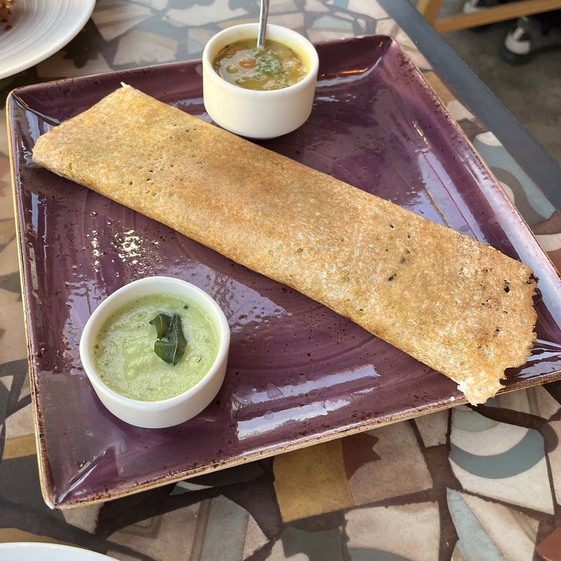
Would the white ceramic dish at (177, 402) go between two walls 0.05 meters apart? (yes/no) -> no
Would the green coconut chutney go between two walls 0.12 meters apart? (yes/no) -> yes
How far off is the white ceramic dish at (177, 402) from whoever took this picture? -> 0.350 meters
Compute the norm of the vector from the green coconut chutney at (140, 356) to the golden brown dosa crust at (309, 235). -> 0.120 meters
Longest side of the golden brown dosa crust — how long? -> 0.293 meters
